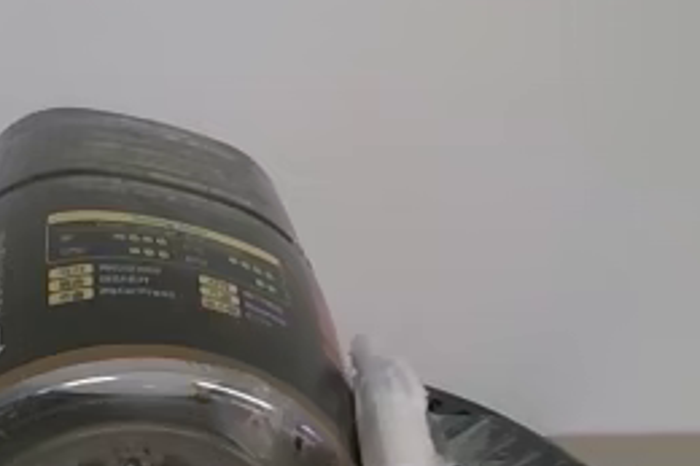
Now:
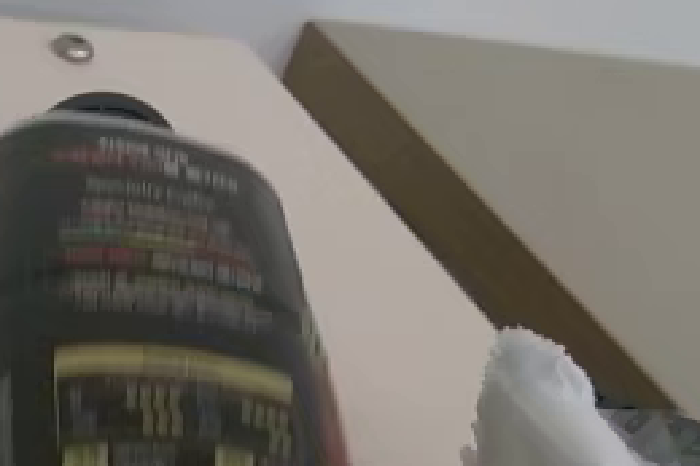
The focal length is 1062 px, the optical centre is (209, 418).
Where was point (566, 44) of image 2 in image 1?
out of view
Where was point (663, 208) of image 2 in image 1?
out of view
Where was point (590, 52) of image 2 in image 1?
out of view
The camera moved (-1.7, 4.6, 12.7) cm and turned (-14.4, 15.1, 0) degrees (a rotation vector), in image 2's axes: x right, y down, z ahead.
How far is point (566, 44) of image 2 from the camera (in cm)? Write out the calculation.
In image 1: out of view, so can't triangulate
Depth ≈ 59.3 cm
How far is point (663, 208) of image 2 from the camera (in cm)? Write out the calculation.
In image 1: out of view, so can't triangulate
Depth ≈ 50.5 cm
